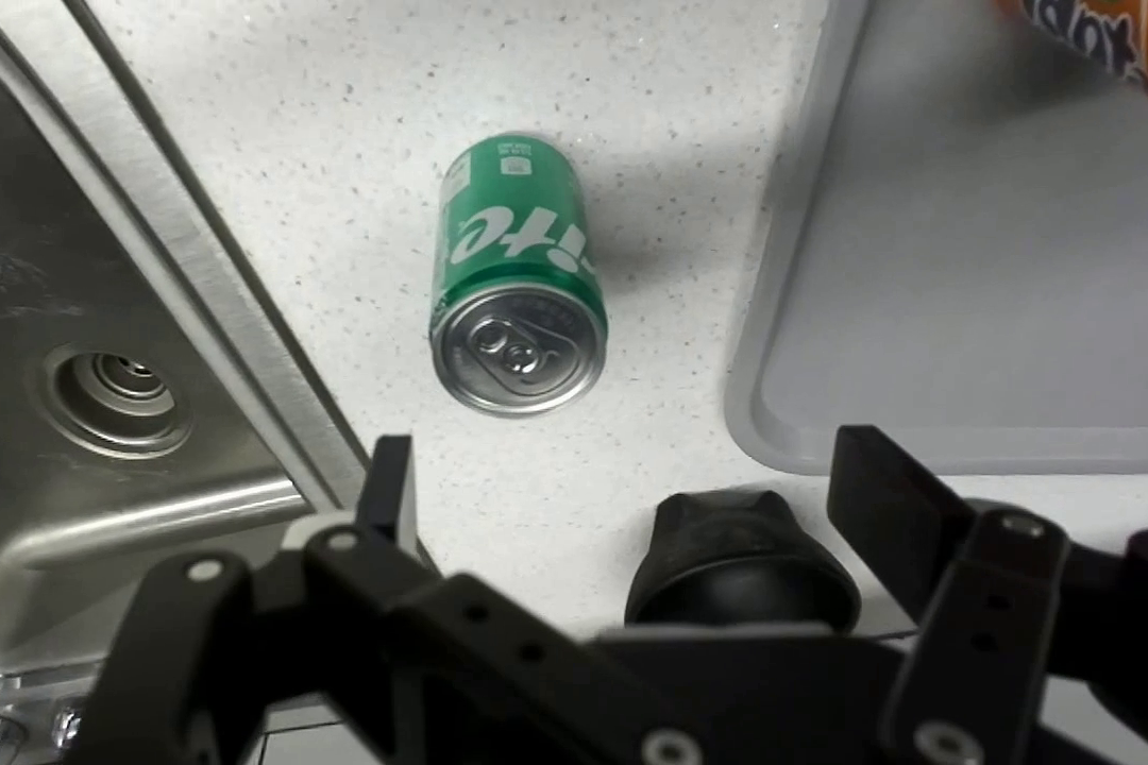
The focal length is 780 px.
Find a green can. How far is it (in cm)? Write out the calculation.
Location: (520, 320)
Endpoints: (433, 289), (590, 261)
Apparent size = sqrt((590 - 433)^2 + (289 - 261)^2) = 159 px
Physical size ≈ 4.9 cm
Depth = focal length * physical size / apparent size = 780 * 4.9 / 159 = 24.0 cm
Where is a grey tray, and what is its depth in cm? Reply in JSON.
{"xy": [950, 317], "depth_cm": 35.4}
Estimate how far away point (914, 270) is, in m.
0.337
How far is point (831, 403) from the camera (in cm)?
39.0
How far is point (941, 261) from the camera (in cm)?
33.5
